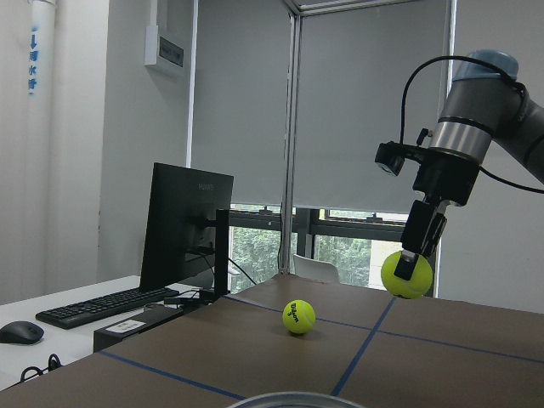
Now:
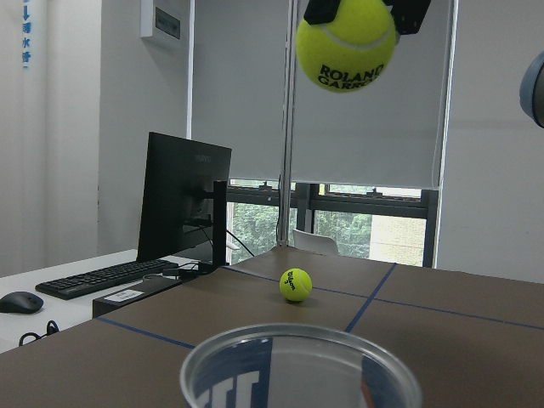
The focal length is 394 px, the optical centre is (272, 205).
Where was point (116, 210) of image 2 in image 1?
[117, 235]
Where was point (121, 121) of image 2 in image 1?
[124, 147]
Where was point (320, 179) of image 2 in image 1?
[321, 205]
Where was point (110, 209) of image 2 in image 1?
[111, 234]
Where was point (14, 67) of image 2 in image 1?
[19, 93]
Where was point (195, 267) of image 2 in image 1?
[197, 295]
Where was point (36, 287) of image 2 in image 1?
[37, 316]
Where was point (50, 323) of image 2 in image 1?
[52, 357]
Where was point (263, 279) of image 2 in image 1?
[266, 309]
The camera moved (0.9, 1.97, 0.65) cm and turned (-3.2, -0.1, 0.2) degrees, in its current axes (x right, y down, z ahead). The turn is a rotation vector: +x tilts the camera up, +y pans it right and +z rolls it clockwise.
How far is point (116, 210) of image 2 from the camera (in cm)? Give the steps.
Match in image 1: (117, 235)
Lens distortion: small
With the camera's turn undone = (117, 235) rotated by (3.2, 0.1, -0.2) degrees = (118, 213)
Parallax in y = 213 − 210 = 3 px, too small to triangulate
Depth ≈ 231.6 cm
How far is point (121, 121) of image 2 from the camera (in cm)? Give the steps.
Match in image 1: (124, 147)
Lens distortion: small
With the camera's turn undone = (124, 147) rotated by (3.2, 0.1, -0.2) degrees = (123, 125)
Parallax in y = 125 − 121 = 4 px, too small to triangulate
Depth ≈ 229.6 cm
